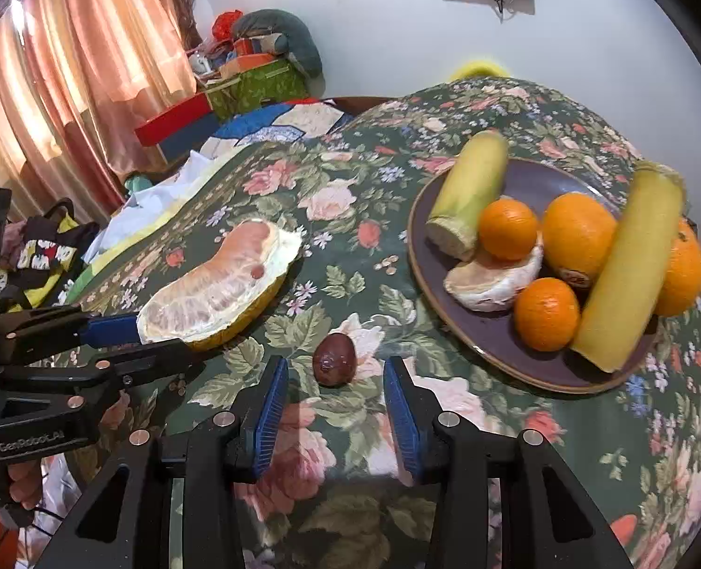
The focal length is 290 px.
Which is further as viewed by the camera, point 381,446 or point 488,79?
point 488,79

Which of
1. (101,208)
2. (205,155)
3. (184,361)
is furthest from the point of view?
(101,208)

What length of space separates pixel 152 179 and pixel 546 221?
119.8 centimetres

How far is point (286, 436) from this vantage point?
0.113 metres

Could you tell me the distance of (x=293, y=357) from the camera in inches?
5.63

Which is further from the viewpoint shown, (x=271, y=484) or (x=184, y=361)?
(x=184, y=361)

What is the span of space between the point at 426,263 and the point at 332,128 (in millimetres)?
801

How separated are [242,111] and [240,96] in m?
0.085

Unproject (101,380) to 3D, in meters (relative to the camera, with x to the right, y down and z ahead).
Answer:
(-0.098, 0.037, 0.077)

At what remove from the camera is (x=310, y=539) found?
8.1 centimetres

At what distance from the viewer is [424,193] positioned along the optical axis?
194mm

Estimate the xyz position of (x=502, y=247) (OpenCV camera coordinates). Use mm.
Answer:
(78, -19, 133)

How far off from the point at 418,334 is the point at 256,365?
0.280 feet

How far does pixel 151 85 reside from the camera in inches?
39.95

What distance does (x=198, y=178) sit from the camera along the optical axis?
348 mm

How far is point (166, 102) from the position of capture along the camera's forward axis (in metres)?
1.109

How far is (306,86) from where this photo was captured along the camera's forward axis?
1398mm

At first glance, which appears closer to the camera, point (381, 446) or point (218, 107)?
point (381, 446)

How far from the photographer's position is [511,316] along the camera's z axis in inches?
5.64

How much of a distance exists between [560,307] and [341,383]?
0.111 metres

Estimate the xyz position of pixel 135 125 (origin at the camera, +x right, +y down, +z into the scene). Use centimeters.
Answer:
(-114.5, -88.8, 106.5)

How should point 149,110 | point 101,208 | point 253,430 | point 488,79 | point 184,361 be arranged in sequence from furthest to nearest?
1. point 149,110
2. point 101,208
3. point 488,79
4. point 184,361
5. point 253,430

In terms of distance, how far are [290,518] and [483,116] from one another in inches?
18.60
